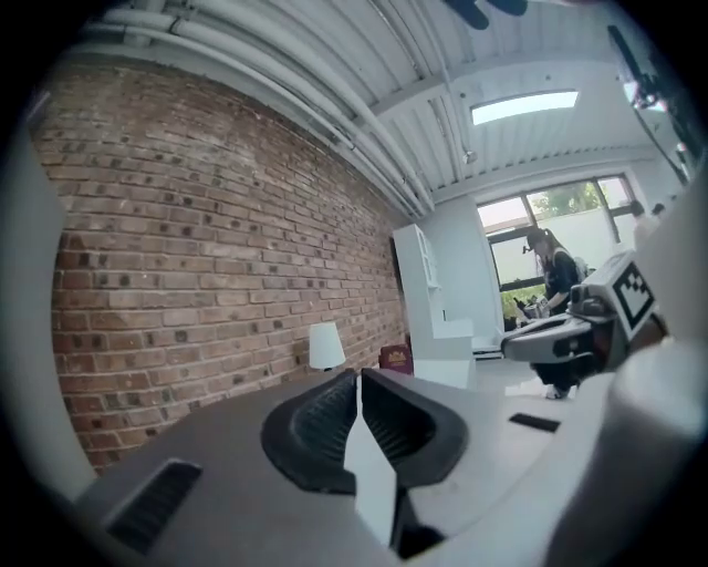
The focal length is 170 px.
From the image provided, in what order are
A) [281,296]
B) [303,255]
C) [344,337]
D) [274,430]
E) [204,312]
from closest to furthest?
[274,430] → [204,312] → [281,296] → [303,255] → [344,337]

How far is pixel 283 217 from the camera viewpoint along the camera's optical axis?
0.769 metres

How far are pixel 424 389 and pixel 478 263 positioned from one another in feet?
9.345

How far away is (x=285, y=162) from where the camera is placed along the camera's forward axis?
0.817 m

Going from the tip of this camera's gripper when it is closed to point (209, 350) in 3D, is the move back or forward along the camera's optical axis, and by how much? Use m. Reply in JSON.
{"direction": "forward", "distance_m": 0.317}

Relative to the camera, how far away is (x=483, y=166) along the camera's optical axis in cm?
190.1

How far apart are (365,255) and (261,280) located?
871 mm

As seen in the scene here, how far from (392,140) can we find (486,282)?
7.496ft

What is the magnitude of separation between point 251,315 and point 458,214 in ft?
10.032

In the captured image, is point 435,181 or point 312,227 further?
point 435,181

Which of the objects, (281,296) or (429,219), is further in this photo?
(429,219)

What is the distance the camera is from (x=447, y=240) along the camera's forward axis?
2506 millimetres

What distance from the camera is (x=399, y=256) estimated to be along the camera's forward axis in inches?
67.39

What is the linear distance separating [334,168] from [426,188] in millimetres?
2023

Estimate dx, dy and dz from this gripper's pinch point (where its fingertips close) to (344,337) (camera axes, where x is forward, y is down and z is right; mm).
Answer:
(857, 266, -87)

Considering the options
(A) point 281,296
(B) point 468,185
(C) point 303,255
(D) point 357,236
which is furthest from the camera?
(B) point 468,185

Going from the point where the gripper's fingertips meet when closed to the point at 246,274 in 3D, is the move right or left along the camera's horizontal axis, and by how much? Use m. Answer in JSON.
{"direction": "left", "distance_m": 0.450}

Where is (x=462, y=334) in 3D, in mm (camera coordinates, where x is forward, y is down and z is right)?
(1365, 477, 982)

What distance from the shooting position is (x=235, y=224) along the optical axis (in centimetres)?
56.8

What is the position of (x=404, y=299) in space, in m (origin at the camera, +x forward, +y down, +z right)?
(1.833, 0.176, 0.527)

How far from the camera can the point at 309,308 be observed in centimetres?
80.8

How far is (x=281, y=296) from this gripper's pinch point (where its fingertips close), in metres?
0.681

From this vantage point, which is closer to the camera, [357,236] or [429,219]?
[357,236]

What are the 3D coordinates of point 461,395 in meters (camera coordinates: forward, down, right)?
(0.060, 0.051, 0.048)

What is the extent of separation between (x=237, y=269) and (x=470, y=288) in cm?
280.1

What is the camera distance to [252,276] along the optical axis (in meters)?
0.607

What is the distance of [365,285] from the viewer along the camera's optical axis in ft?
4.121
